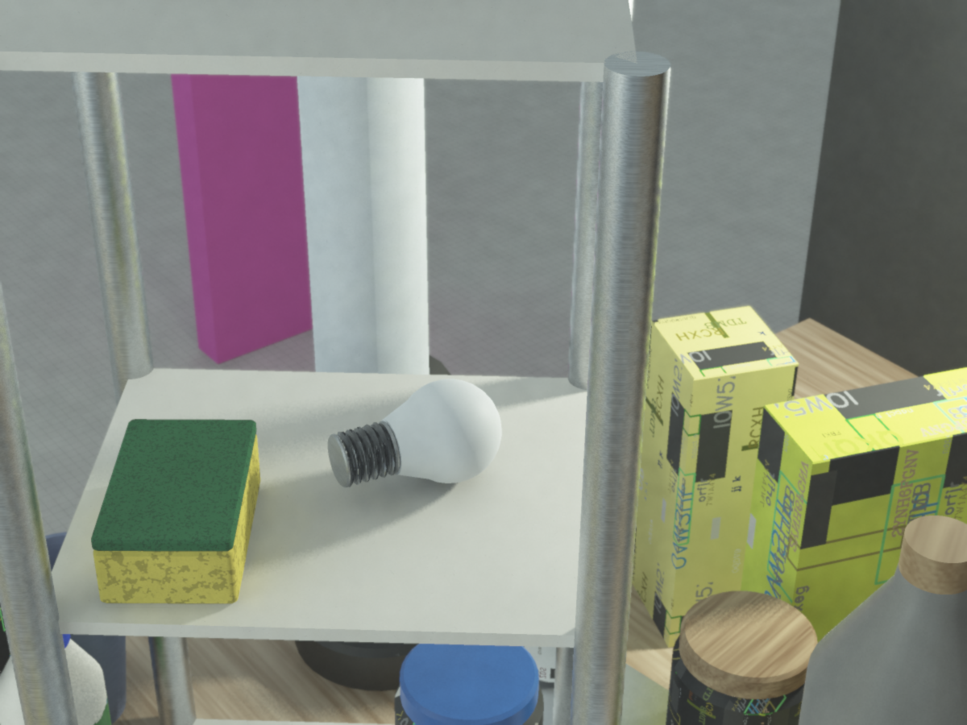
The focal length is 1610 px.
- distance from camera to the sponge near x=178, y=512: 67.5 centimeters
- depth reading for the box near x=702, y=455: 95.7 centimeters
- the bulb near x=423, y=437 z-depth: 72.4 centimeters
